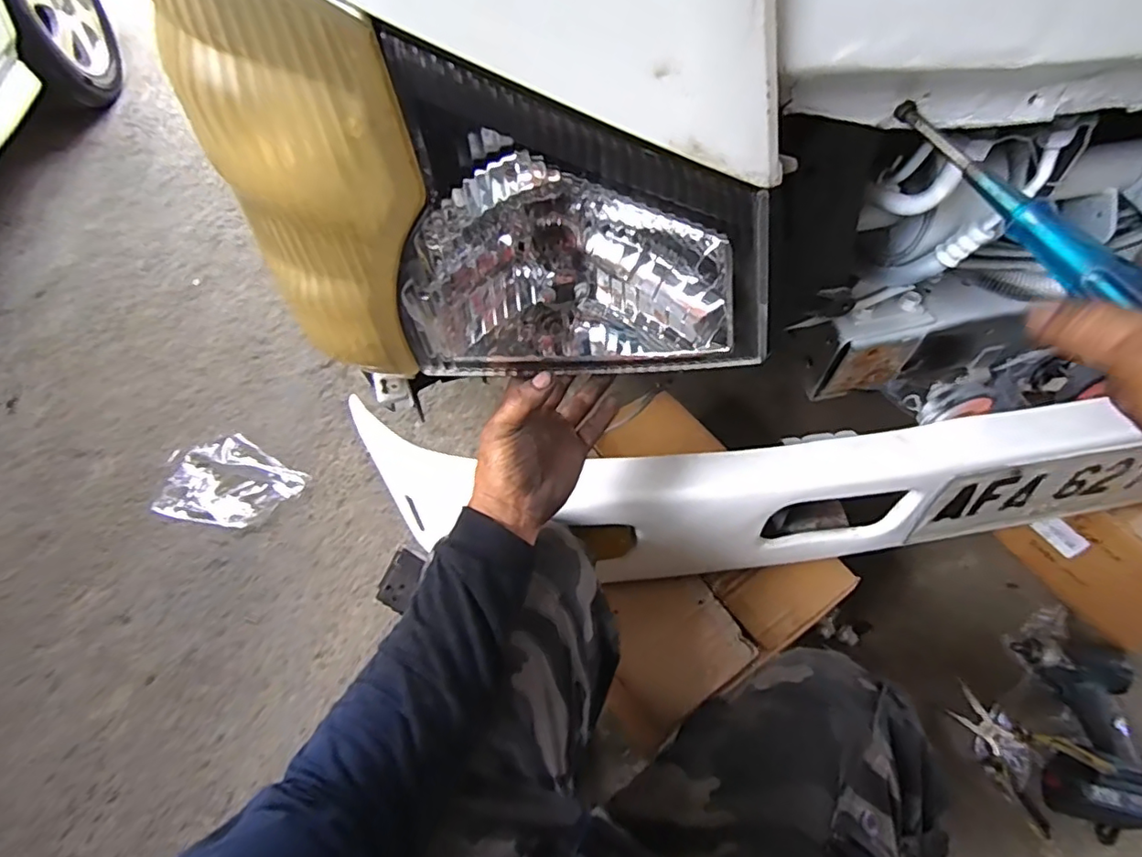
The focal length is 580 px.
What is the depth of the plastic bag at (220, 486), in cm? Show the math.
Endpoints: (165, 481), (308, 480)
Physical size ≈ 26.4 cm
Apparent size = √((308 - 165)² + (481 - 480)²) = 143 px
Depth = focal length × physical size / apparent size = 580 × 26.4 / 143 = 107.1 cm
